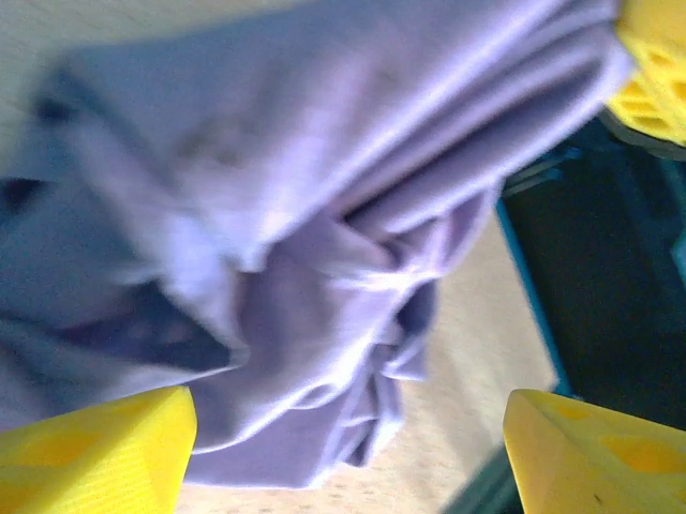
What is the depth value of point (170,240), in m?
about 0.112 m
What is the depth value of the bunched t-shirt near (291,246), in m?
about 0.140 m
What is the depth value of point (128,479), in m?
about 0.068 m
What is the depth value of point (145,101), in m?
about 0.109 m
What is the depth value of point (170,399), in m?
about 0.083 m
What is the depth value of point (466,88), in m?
about 0.101 m
